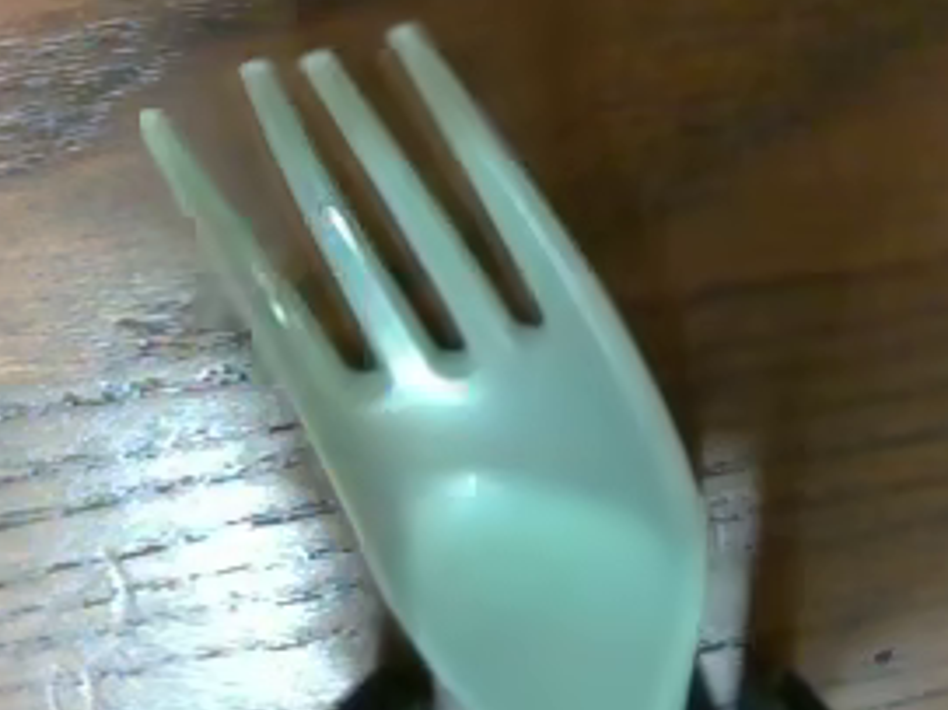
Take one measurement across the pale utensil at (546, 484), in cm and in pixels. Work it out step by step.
Physical size ≈ 2.6 cm
Edge pixels: (377, 573), (671, 419)
Size in pixels = √((671 - 377)² + (573 - 419)²) = 332 px
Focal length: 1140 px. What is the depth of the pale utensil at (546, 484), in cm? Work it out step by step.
Depth = focal length · physical size / size in pixels = 1140 · 2.6 / 332 = 8.9 cm
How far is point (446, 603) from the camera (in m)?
0.09
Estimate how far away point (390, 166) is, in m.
0.08
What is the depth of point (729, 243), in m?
0.08
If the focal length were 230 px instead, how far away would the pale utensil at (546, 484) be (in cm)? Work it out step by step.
Depth = focal length · physical size / size in pixels = 230 · 2.6 / 332 = 1.8 cm
